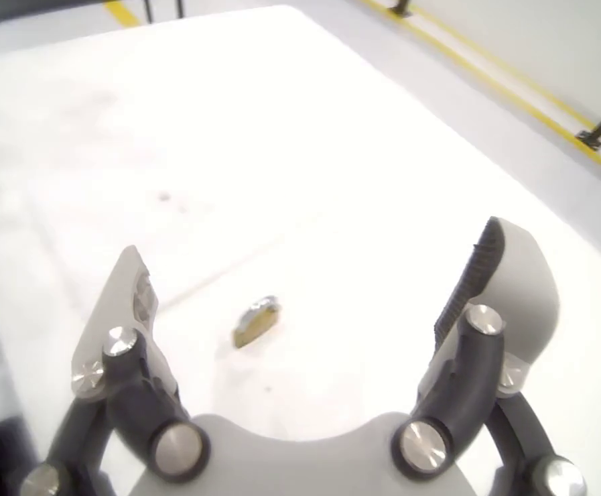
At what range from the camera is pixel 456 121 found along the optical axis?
156.3cm

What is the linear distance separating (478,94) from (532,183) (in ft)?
2.090

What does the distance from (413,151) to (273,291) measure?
296 mm

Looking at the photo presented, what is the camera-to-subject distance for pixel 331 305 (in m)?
0.320

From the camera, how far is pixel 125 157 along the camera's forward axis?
37.5cm

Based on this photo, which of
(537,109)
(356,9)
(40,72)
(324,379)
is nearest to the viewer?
(324,379)

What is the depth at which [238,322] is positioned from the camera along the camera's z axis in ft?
0.980

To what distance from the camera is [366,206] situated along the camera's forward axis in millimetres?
392

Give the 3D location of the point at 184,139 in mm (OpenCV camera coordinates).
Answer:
(-146, -135, 402)

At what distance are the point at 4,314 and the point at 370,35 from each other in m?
2.213

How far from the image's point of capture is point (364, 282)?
0.339 meters

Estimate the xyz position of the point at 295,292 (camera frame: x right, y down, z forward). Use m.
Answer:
(-0.005, 0.044, 0.322)

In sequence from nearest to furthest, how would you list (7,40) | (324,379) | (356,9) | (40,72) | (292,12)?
(324,379), (40,72), (292,12), (7,40), (356,9)

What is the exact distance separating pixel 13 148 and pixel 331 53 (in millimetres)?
507

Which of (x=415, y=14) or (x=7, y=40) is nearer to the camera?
(x=7, y=40)

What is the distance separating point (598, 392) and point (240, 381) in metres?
0.355

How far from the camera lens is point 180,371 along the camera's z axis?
0.272 m

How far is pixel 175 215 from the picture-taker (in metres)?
0.345

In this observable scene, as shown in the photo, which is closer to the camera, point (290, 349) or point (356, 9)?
point (290, 349)

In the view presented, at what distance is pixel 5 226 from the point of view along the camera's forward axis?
0.312 meters

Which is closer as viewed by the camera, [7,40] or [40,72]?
[40,72]

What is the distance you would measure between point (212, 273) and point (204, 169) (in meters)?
0.137

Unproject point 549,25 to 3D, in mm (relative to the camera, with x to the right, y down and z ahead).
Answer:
(1333, -1189, 1548)
